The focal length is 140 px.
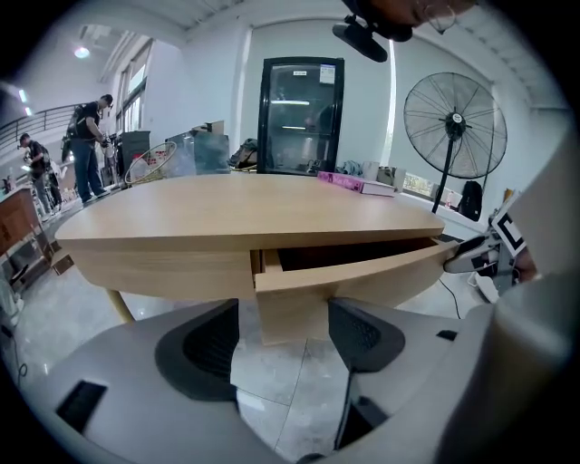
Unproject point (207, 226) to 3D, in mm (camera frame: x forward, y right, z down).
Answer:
(110, -69, -5)

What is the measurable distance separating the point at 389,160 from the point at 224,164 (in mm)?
1861

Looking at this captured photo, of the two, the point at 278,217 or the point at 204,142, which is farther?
the point at 204,142

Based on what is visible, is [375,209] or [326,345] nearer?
[375,209]

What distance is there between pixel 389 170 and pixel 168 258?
1.649 metres

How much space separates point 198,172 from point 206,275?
4.438 feet

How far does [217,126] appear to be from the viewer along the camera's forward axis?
1295 mm

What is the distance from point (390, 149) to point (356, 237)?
68.11 inches

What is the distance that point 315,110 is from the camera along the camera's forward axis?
0.494m

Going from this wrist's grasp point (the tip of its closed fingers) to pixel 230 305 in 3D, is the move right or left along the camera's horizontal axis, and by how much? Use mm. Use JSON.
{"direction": "left", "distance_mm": 44}

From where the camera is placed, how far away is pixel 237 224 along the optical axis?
4.61 inches

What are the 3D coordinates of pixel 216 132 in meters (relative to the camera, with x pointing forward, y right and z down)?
(1.326, -0.844, -1.191)

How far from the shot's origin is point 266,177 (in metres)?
0.453

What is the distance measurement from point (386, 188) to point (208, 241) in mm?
449

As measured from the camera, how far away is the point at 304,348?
14.49 inches

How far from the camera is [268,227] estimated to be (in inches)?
4.51

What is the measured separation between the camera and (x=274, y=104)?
0.509 m

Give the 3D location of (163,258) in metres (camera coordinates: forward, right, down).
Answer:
(0.131, -0.149, 0.033)

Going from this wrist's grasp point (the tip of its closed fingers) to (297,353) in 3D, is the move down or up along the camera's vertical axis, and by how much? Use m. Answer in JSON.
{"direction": "down", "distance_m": 0.340}

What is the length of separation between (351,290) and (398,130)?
73.83 inches

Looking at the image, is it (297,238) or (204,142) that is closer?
(297,238)

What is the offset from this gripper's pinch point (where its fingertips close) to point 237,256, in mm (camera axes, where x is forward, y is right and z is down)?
(41, -64, -24)

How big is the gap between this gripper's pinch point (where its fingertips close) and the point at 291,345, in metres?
0.422

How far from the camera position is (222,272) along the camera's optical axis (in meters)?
0.158

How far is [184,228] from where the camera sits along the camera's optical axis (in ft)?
0.337

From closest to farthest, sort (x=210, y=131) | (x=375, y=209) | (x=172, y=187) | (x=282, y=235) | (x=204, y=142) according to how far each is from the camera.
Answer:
(x=282, y=235)
(x=375, y=209)
(x=172, y=187)
(x=204, y=142)
(x=210, y=131)

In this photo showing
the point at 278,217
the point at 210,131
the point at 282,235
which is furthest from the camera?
the point at 210,131
